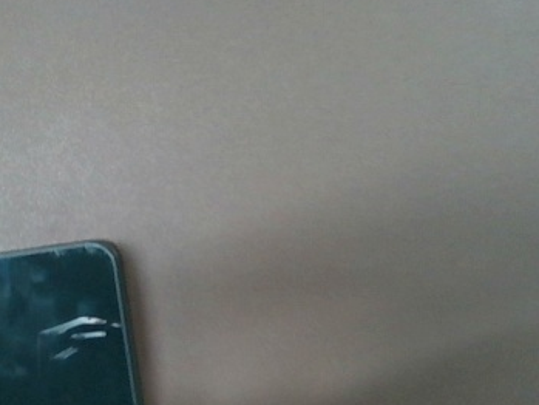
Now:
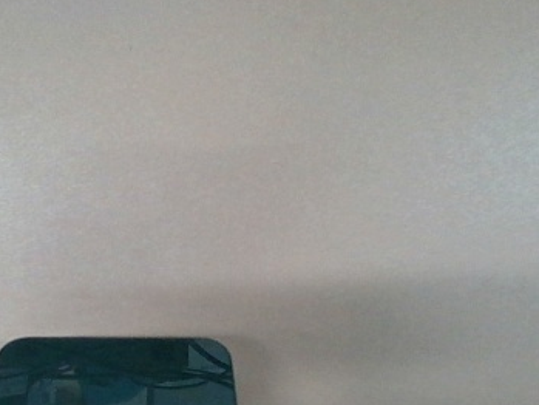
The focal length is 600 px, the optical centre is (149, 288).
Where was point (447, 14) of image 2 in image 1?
out of view
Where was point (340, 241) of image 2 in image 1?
out of view
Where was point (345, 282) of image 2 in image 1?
out of view
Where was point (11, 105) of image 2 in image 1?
out of view
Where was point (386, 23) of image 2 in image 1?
out of view
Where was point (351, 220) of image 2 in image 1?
out of view
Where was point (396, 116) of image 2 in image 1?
out of view
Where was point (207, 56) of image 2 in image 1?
out of view
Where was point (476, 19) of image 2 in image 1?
out of view
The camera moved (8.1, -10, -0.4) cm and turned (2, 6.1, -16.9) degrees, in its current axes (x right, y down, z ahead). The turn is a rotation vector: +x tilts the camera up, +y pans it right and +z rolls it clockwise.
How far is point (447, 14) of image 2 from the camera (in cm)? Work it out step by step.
Same point in image 1: out of view, so can't triangulate
Depth ≈ 20.6 cm
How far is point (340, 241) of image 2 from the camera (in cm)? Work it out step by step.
Same point in image 1: out of view, so can't triangulate
Depth ≈ 20.9 cm
